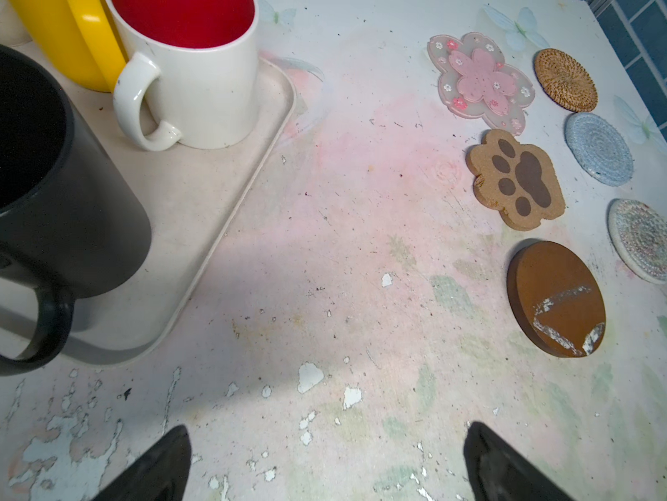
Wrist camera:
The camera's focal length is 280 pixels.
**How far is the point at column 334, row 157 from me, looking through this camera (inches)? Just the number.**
10.6

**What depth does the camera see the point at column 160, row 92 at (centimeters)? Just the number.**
18.1

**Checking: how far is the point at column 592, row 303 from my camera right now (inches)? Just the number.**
11.3

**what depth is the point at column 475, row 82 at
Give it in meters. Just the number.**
0.366

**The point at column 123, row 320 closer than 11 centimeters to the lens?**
No.

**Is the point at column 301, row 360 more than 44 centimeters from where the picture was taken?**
No.

